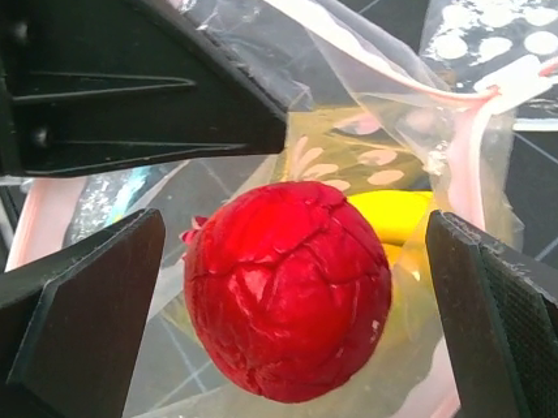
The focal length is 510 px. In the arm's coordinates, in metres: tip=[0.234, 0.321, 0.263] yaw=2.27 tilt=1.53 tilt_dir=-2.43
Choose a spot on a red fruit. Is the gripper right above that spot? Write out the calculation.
Red fruit: pixel (290, 281)
Spot straight below the gripper: (292, 226)
Gap right in the image ≈ 0.000 m
Gap up in the image ≈ -0.019 m
Image right, in the arm's axes = (cos(yaw), sin(yaw)) = (cos(2.27), sin(2.27)) = (-0.644, 0.765)
Image up, in the arm's axes = (-sin(yaw), cos(yaw)) = (-0.765, -0.644)
Move = gap right × image right + gap up × image up = 0.000 × (-0.644, 0.765) + (-0.019) × (-0.765, -0.644) = (0.015, 0.012) m
Goal = tip + move = (0.234, 0.321) + (0.015, 0.012) = (0.249, 0.333) m
Length of the move = √(0.015² + 0.012²) = 0.019 m
Lined up (within 0.02 m)? 0.019 < 0.02, so yes
